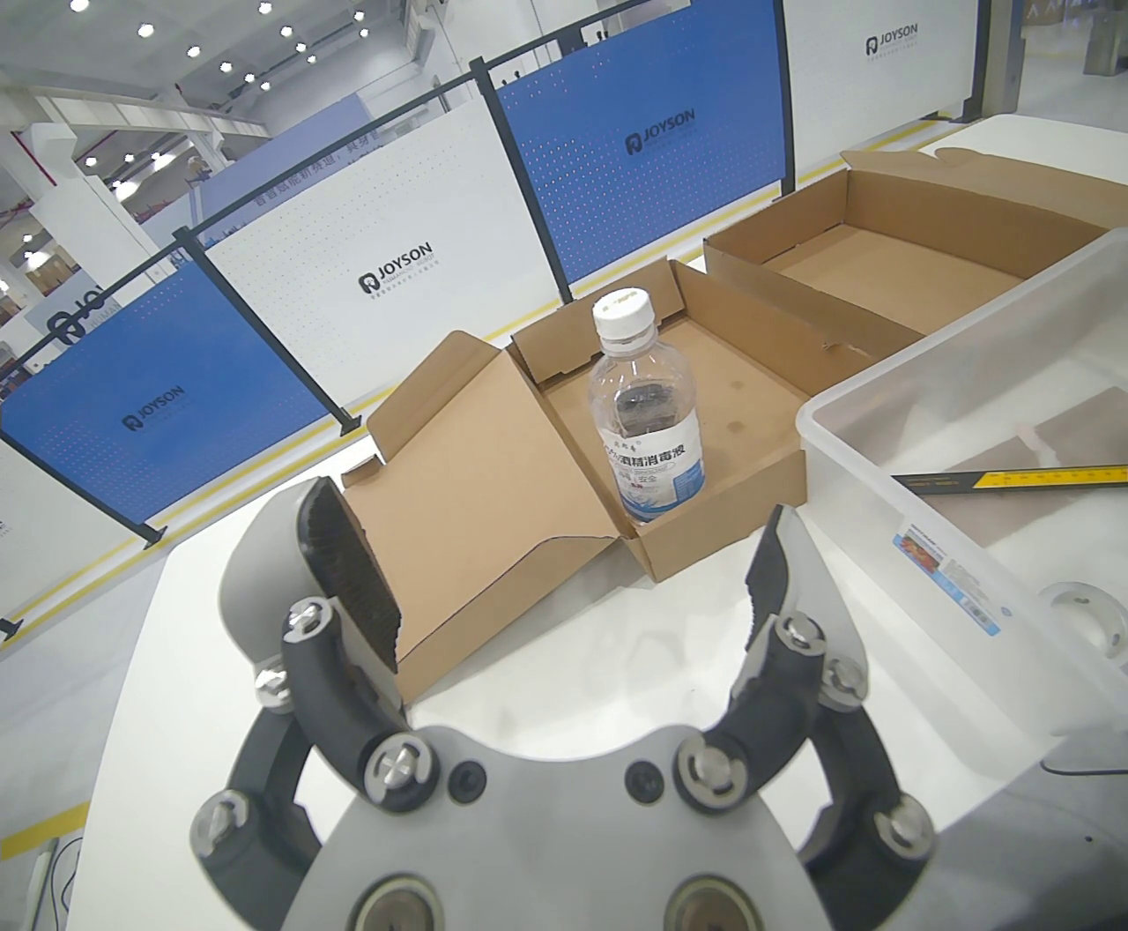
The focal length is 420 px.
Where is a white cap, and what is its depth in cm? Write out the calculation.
Pixel: (624, 315)
Endpoints: (595, 325), (652, 306)
Apparent span = sqrt((652 - 595)**2 + (325 - 306)**2) = 60 px
Actual span ~ 3.0 cm
Depth = focal length * actual span / apparent span = 420 * 3.0 / 60 = 21.0 cm
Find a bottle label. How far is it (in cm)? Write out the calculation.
Pixel: (659, 470)
Endpoints: (615, 476), (702, 458)
Apparent span = sqrt((702 - 615)**2 + (476 - 458)**2) = 89 px
Actual span ~ 5.7 cm
Depth = focal length * actual span / apparent span = 420 * 5.7 / 89 = 26.9 cm
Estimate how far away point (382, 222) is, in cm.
198.6
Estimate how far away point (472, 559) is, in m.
0.333
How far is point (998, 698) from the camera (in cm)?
19.6
